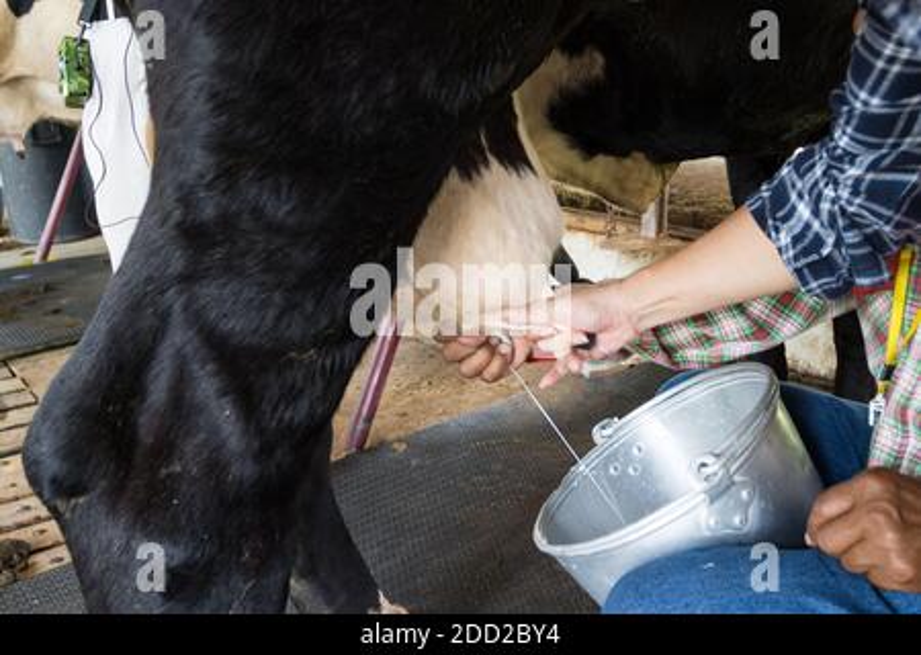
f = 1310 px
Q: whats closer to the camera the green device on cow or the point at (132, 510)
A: The point at (132, 510), by the look of it.
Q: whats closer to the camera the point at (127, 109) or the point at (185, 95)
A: The point at (185, 95), by the look of it.
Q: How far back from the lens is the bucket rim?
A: Around 4.1 ft.
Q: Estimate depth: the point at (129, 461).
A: 4.1 ft from the camera.
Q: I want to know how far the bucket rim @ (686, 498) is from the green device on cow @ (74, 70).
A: Close to 4.1 ft.
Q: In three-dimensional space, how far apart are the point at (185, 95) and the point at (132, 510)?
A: roughly 1.3 ft
